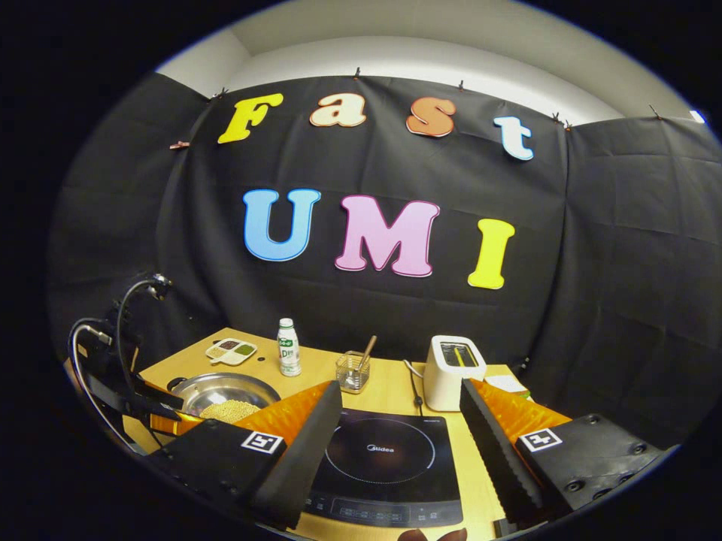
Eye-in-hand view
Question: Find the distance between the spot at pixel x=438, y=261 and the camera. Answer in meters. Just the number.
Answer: 0.911

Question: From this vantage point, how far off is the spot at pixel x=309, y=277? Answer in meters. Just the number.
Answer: 0.981

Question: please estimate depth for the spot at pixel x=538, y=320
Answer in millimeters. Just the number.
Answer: 888

